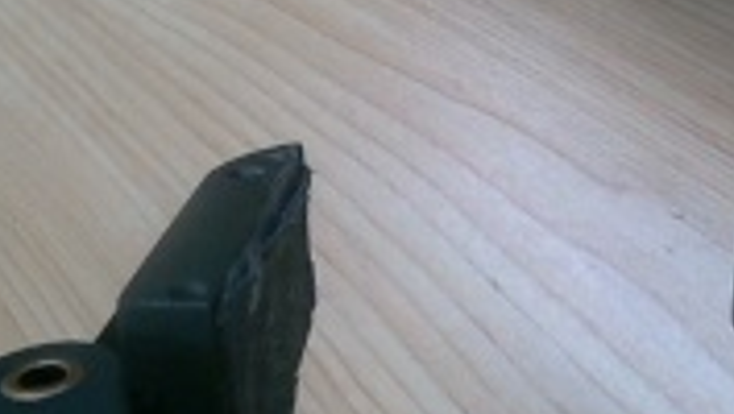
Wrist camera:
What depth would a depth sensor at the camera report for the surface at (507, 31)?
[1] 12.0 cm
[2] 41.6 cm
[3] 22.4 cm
3
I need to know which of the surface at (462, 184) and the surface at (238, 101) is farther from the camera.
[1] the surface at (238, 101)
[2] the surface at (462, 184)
1
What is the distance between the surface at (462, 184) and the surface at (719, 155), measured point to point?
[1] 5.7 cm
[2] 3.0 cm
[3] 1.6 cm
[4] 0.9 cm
1
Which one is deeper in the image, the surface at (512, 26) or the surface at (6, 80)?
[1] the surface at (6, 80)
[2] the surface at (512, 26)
1
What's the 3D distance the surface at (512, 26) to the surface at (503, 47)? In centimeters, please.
0.6 cm
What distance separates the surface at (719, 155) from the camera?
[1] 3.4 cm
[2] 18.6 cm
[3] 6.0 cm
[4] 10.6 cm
2
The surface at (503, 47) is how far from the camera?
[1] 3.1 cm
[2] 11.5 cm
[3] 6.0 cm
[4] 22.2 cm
4
